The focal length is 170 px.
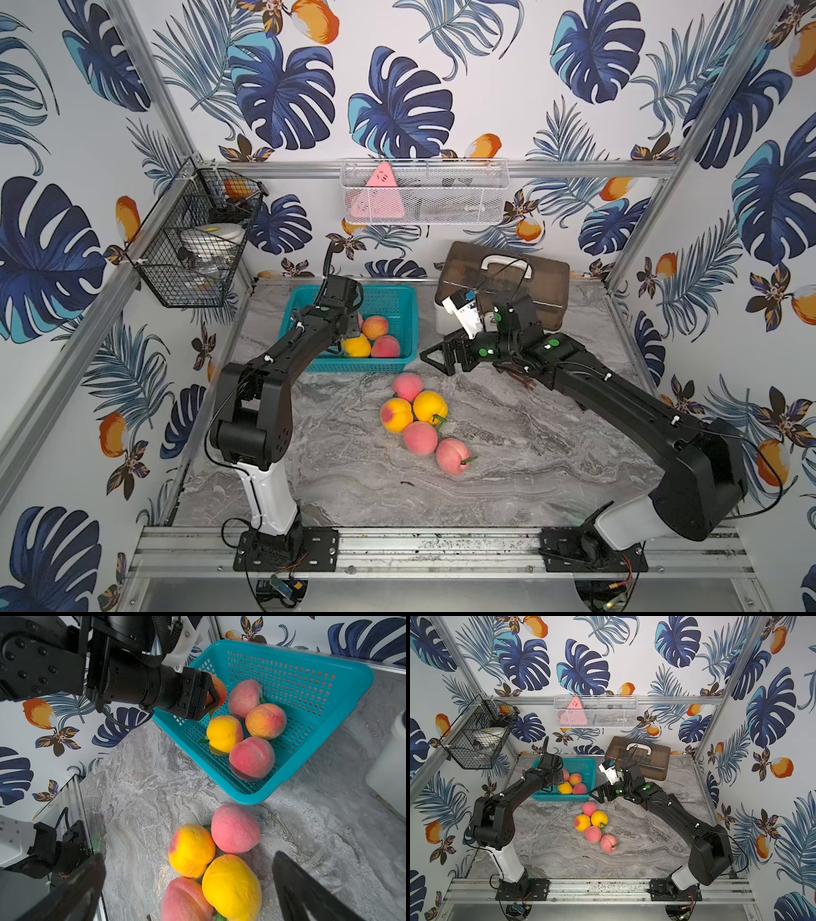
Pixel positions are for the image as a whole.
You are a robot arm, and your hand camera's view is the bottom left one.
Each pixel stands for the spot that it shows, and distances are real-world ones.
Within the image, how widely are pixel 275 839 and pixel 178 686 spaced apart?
0.282 metres

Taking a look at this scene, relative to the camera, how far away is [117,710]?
592 mm

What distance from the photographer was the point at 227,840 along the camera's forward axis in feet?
0.864

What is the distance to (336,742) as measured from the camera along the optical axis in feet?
1.081

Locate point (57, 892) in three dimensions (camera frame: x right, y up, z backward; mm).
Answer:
(-57, -45, -63)

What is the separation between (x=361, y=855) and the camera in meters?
0.254

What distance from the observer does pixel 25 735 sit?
0.458 metres

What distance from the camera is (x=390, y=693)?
0.331m

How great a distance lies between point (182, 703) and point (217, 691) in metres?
0.089

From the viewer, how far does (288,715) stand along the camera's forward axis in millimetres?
387

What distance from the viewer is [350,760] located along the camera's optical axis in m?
0.309

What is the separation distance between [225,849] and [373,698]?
0.373 metres

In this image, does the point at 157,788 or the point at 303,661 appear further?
the point at 157,788

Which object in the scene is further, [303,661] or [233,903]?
[303,661]

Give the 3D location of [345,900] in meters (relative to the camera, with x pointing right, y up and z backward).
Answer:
(0.184, -0.161, -0.241)

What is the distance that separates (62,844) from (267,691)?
594 mm

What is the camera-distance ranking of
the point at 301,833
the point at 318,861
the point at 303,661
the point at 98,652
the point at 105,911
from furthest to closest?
the point at 105,911 → the point at 303,661 → the point at 301,833 → the point at 318,861 → the point at 98,652
